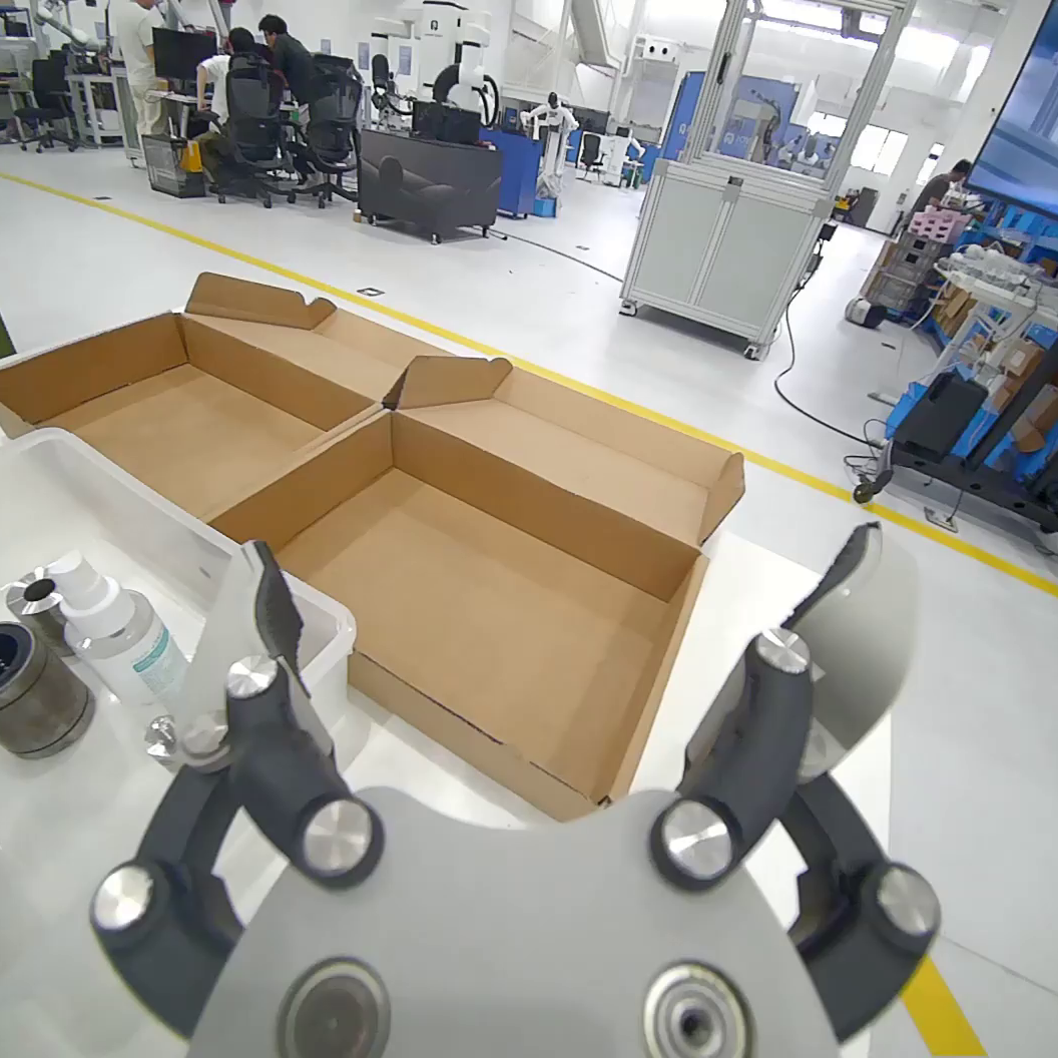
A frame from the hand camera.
I'd like to know the width of the white cap at [98, 607]. Answer in centimetres. Format: JSON
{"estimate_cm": 2.6}
What's the real length of the white cap at [98, 607], longest dimension (centimetres)? Format: JSON
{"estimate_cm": 4.4}
